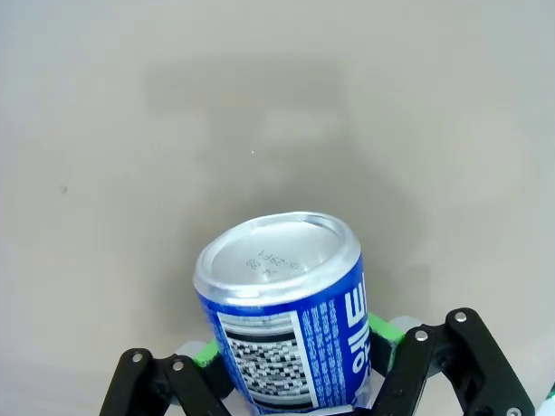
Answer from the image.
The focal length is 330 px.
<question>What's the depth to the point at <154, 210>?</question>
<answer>Maybe 12.4 cm.</answer>
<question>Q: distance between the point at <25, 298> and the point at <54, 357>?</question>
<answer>I get 3.8 cm.</answer>
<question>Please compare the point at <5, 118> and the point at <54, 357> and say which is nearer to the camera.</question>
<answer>Looks like the point at <5, 118>.</answer>
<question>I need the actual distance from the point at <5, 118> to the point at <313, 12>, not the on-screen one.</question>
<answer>~14.2 cm</answer>
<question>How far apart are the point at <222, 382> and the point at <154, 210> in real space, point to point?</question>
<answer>About 7.1 cm apart.</answer>
